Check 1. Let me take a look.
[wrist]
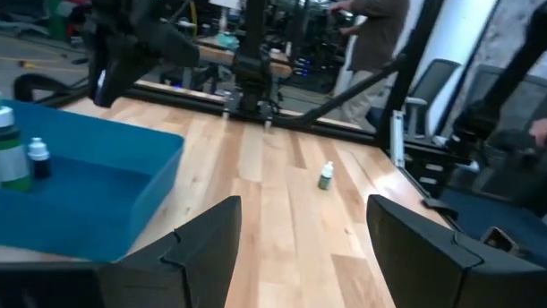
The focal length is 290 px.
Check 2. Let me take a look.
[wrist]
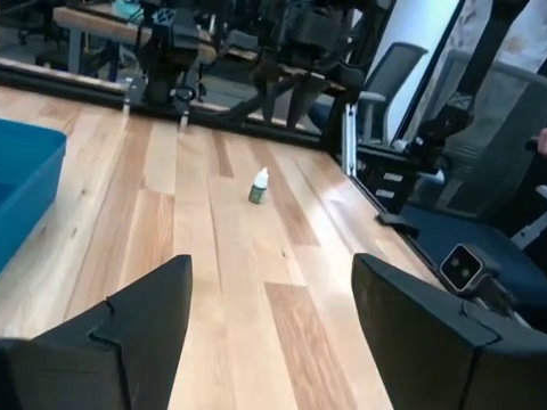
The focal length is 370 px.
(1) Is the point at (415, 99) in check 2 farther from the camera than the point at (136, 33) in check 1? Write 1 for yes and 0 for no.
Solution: 1
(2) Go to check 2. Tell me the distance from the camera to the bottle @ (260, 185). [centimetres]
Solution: around 49.0 cm
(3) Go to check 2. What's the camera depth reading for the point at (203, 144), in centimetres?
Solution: around 63.5 cm
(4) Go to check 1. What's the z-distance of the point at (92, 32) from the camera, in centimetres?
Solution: around 31.5 cm
